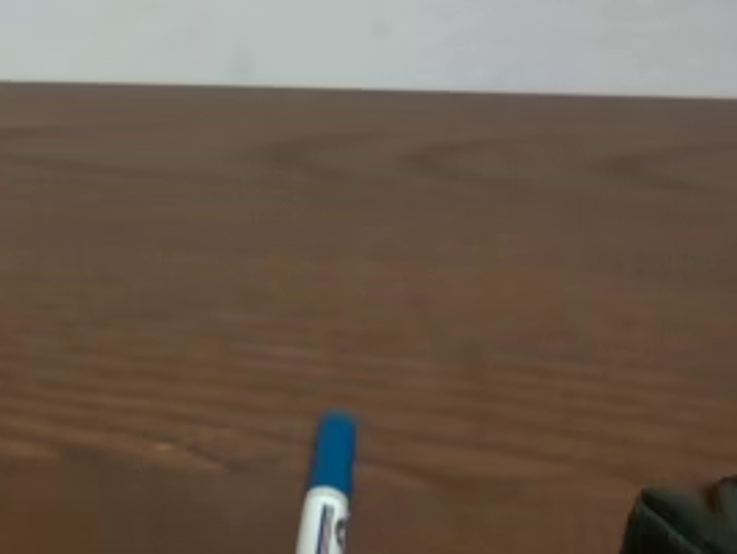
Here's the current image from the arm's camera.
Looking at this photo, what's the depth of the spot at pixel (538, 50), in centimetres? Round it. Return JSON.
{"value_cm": 62}

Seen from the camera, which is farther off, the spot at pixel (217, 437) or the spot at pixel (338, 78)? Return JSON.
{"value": "spot at pixel (338, 78)"}

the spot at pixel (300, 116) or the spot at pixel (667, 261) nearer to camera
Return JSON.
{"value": "spot at pixel (667, 261)"}

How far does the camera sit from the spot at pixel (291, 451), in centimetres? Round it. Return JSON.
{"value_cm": 34}

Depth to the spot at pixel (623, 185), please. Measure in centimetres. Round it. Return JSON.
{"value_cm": 53}

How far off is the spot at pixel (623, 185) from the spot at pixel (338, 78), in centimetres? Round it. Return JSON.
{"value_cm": 21}

